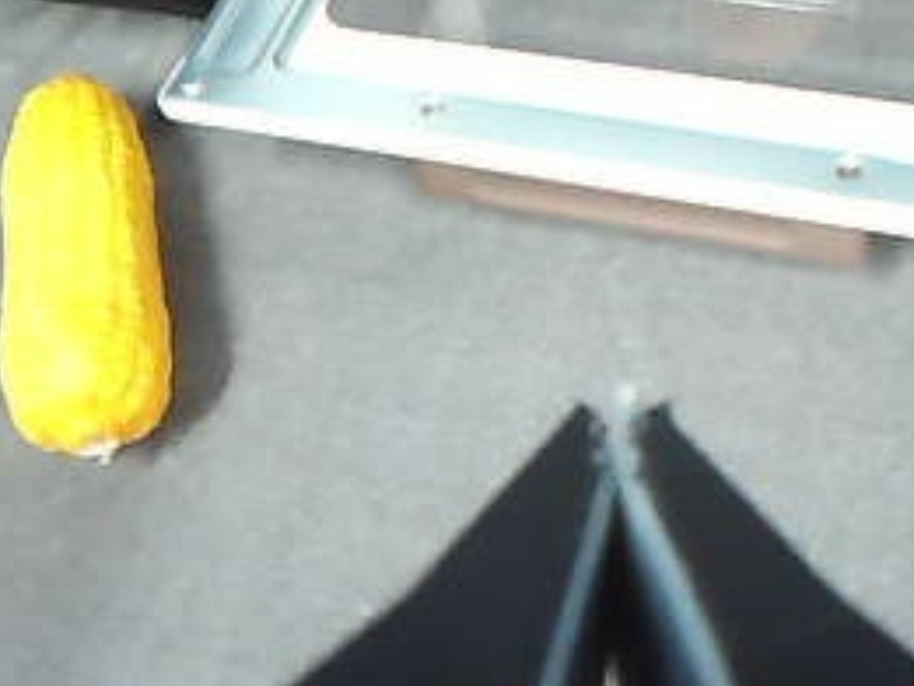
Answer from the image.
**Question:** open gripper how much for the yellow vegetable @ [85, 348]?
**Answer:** 4.2 cm

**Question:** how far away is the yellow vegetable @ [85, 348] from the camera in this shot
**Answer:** 43.3 cm

